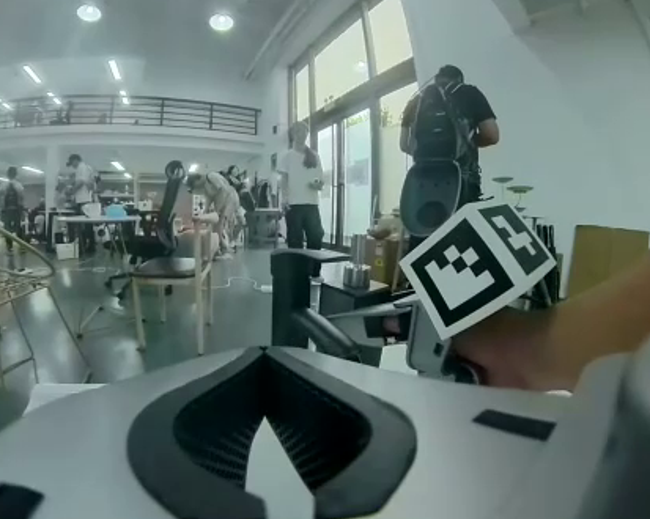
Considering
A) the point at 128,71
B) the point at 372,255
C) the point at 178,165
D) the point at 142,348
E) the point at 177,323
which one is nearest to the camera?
the point at 142,348

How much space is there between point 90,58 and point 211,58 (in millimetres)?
2963

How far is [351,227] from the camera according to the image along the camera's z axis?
3.988 meters

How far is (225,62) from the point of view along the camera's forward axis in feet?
14.407

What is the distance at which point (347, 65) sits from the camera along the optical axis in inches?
136.61

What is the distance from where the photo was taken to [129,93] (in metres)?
3.315

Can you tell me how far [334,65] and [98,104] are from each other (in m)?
5.200

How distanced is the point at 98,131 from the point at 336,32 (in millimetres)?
5332

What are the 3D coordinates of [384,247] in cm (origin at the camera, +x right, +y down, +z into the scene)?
(53.3, -10.1, 215.9)

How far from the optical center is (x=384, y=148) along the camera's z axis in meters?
3.293

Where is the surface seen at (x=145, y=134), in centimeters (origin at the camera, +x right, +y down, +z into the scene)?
(-378.7, -276.3, 372.9)

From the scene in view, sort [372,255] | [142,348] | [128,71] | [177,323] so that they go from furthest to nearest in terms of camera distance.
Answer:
[128,71] > [372,255] > [177,323] > [142,348]

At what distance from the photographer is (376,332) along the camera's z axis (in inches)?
8.18

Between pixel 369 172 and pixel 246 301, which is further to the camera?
pixel 369 172

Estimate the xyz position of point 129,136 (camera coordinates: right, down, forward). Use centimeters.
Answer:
(-407.1, -268.8, 352.1)

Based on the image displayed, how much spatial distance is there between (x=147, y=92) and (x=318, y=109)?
3.984m

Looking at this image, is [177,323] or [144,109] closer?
[177,323]

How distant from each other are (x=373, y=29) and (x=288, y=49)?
2.318 metres

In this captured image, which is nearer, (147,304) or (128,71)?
(147,304)

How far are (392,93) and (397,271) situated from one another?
253.7cm

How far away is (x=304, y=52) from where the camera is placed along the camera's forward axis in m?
4.220

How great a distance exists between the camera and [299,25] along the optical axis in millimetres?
3460

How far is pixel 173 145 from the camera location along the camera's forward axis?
165.91 inches
